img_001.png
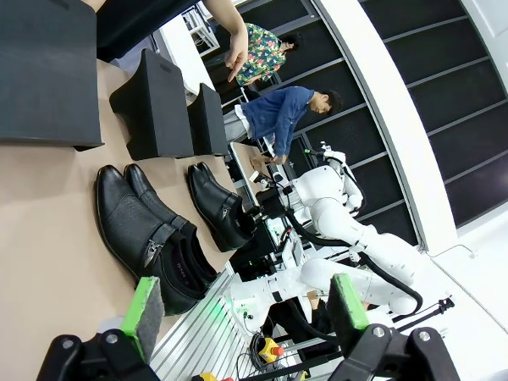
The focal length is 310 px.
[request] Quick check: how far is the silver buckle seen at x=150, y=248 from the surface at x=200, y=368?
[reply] Best guess: 50 centimetres.
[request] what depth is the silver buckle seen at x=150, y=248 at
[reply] Looks like 43 centimetres.
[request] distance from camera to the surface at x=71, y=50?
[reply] I'd estimate 36 centimetres.
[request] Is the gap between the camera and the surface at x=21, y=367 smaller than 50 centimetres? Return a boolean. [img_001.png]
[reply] true
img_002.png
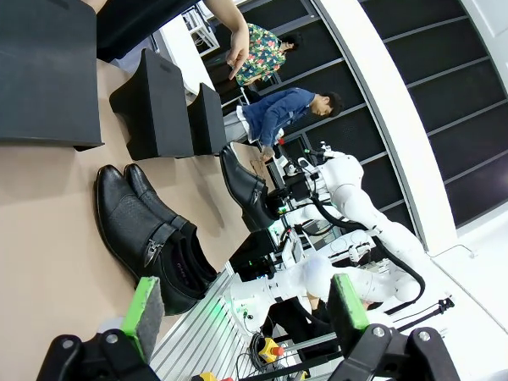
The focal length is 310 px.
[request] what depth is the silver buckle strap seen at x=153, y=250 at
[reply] 43 centimetres from the camera.
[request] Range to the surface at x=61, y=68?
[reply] 34 centimetres, roughly.
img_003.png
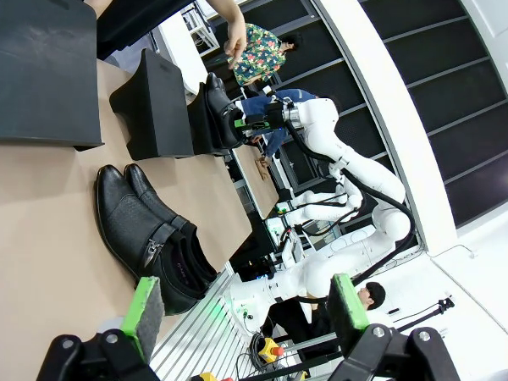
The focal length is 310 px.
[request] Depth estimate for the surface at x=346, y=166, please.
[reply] The surface at x=346, y=166 sits about 93 centimetres away.
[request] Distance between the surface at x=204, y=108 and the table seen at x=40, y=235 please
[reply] About 74 centimetres apart.
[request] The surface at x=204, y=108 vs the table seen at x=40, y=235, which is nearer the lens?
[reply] The table seen at x=40, y=235.
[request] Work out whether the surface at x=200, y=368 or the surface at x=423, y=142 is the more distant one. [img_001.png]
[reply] It would be the surface at x=423, y=142.
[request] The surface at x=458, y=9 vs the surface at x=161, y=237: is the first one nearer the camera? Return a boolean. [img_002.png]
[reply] false
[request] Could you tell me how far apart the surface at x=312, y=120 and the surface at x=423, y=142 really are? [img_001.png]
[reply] Approximately 186 centimetres.
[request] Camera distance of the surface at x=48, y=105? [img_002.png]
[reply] 31 centimetres from the camera.
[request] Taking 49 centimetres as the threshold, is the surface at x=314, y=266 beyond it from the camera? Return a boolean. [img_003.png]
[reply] true
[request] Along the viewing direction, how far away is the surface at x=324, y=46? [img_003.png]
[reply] 466 centimetres.
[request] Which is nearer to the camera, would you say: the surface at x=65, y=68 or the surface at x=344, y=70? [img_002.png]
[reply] The surface at x=65, y=68 is nearer the lens.
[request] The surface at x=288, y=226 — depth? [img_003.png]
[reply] Estimated at 234 centimetres.
